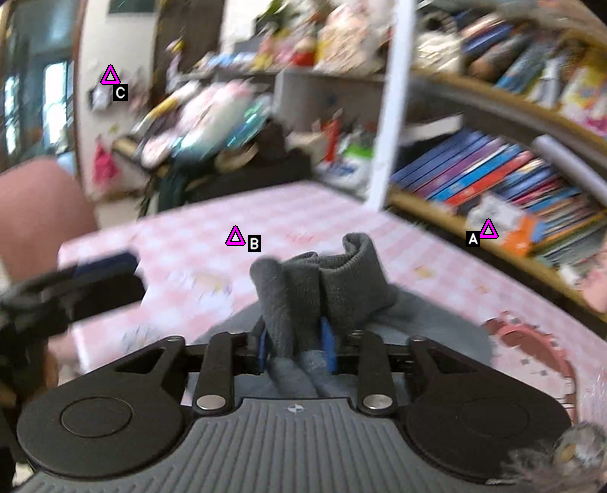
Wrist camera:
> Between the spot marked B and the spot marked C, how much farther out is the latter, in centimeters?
123.5
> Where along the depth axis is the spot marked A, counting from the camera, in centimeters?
46.0
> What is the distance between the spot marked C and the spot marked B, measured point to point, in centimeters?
242.9
